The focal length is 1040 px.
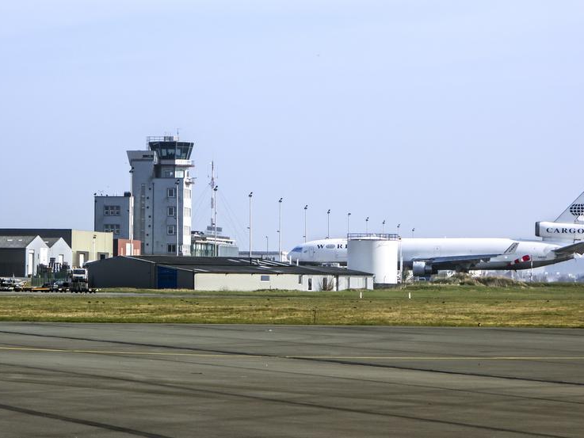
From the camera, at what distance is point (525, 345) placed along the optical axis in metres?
30.3

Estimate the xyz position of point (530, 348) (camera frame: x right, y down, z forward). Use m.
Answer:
(6.60, 3.60, 29.15)

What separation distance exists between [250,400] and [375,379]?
14.0 ft

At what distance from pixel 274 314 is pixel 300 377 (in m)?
26.7

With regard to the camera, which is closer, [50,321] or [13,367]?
[13,367]

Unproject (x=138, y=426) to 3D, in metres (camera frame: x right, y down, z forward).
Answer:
(-2.07, 2.80, 13.95)

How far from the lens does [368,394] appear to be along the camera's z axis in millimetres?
18129

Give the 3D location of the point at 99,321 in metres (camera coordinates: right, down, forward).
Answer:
(-7.20, 3.86, 38.64)

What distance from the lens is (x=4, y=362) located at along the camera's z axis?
72.2 ft

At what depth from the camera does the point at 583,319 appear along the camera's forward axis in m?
47.0

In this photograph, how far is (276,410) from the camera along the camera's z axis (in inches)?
622

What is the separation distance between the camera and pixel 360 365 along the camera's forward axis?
23425mm

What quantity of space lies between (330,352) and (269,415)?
11654 millimetres

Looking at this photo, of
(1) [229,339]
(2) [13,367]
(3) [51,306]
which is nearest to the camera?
(2) [13,367]

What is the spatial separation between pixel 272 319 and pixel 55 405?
89.8 ft

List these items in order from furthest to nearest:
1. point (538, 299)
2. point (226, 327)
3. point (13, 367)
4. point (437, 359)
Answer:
point (538, 299) > point (226, 327) > point (437, 359) > point (13, 367)

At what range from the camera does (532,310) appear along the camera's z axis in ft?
185

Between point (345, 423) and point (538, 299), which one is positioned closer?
point (345, 423)

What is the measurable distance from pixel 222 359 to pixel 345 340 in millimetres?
7841

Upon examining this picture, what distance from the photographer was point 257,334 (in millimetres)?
32766

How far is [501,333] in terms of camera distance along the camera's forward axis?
3543 centimetres

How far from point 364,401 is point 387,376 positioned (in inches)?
162

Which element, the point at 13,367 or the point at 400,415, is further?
the point at 13,367
